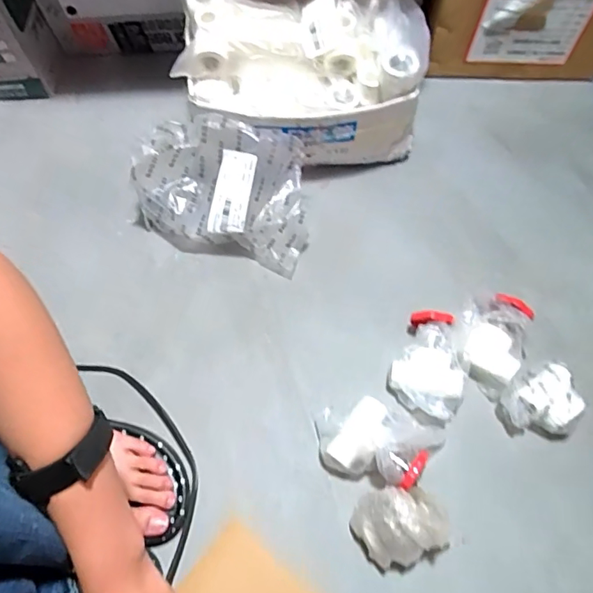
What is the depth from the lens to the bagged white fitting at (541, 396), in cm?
49.6
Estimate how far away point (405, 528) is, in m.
0.418
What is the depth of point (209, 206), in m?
0.508
